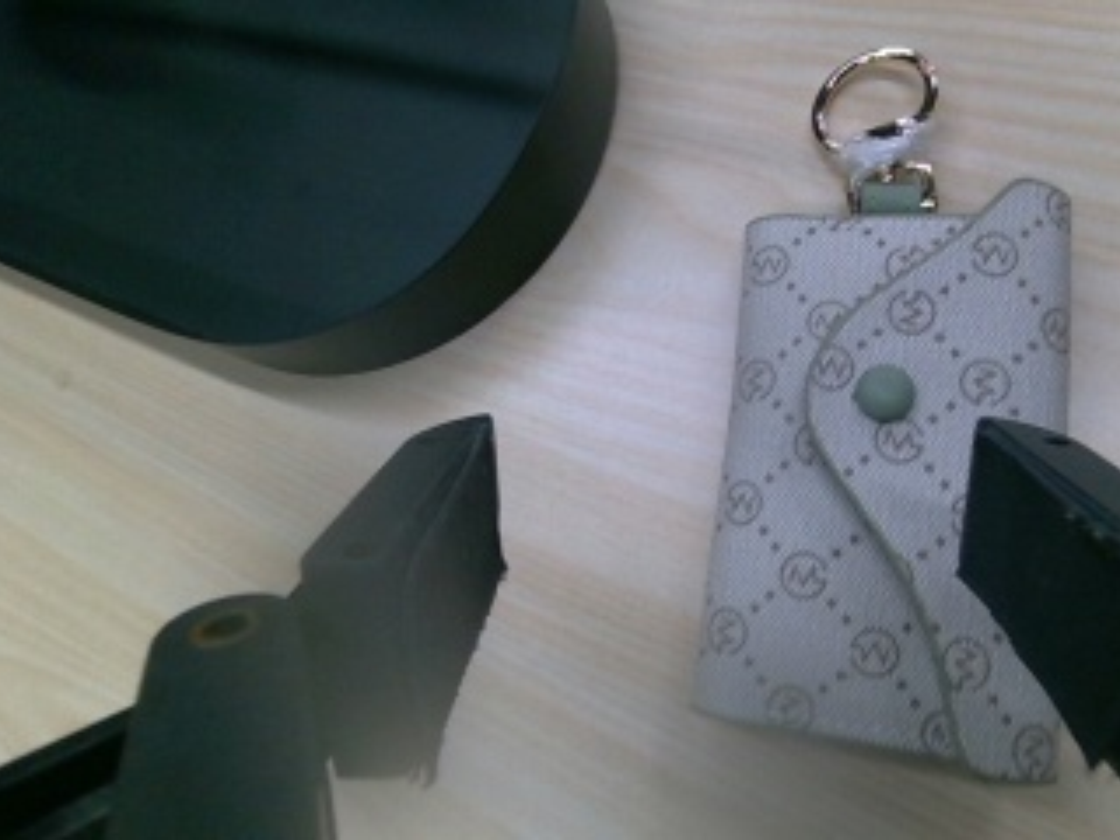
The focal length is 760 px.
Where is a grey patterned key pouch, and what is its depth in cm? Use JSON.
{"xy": [904, 302], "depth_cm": 14.0}
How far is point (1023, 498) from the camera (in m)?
0.083
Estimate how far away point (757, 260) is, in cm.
15.7
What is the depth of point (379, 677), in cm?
6.9
